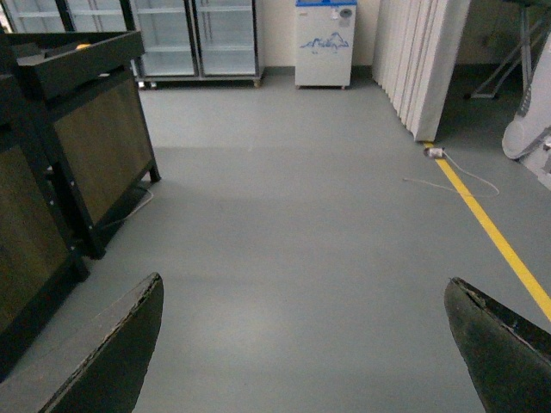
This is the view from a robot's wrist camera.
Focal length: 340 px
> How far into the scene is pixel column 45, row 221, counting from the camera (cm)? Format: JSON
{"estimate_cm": 102.7}
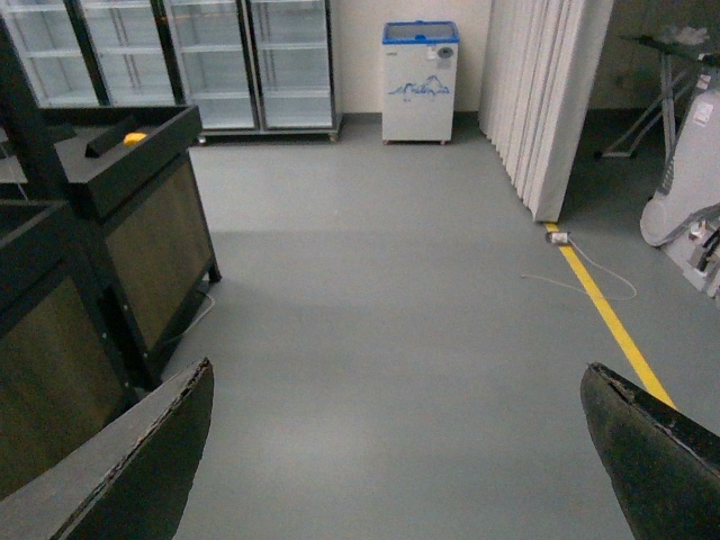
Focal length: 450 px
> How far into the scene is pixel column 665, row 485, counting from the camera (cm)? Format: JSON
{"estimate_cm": 7.6}
